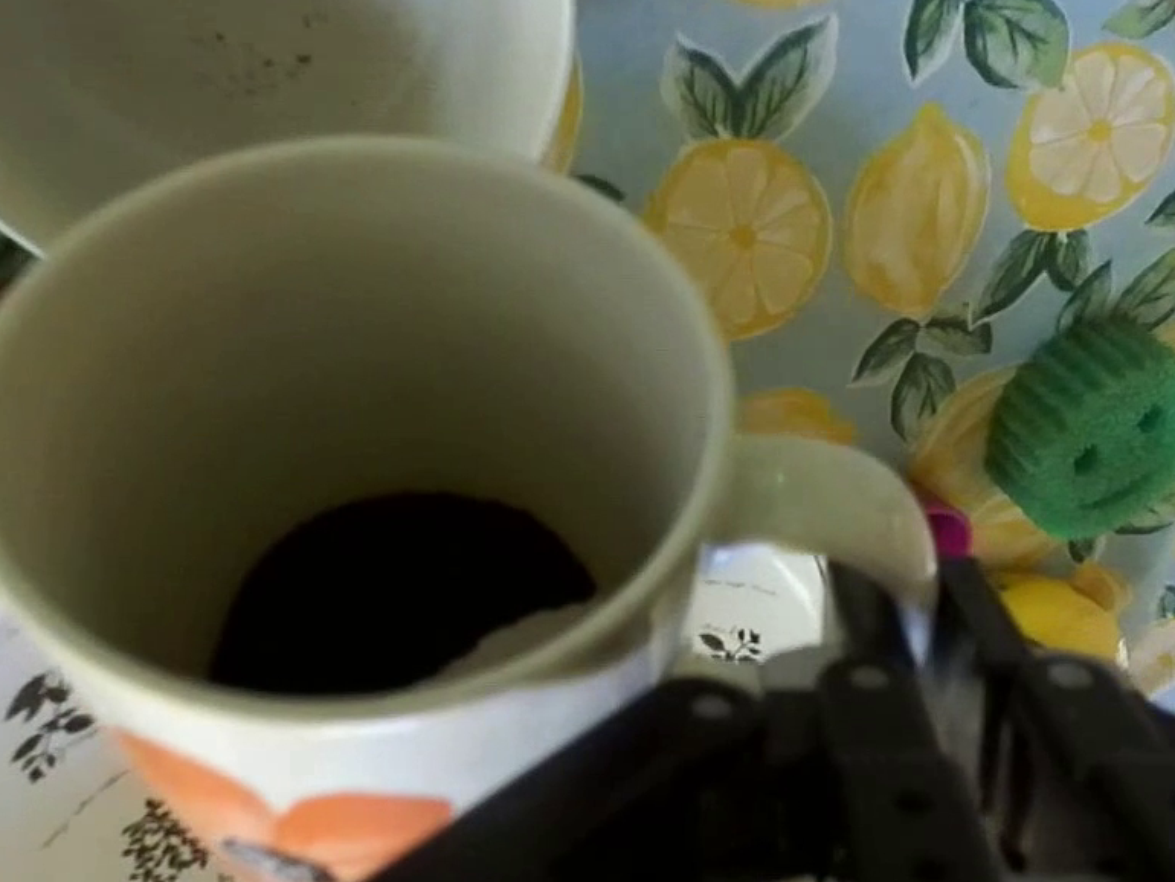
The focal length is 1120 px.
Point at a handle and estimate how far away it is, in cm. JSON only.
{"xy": [817, 499], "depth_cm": 16.3}
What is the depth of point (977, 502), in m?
0.507
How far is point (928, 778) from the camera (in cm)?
9.9
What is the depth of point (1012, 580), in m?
0.541
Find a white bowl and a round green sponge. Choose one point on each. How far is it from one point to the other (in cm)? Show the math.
White bowl: at (84, 64), depth ≈ 27.6 cm
Round green sponge: at (1102, 415), depth ≈ 45.8 cm
Offset across the image ≈ 32.3 cm
Depth offset = 45.8 − 27.6 = 18.2 cm
Straight-line distance = √(offset across the image² + depth offset²) = √(32.3² + 18.2²) = 37.1 cm
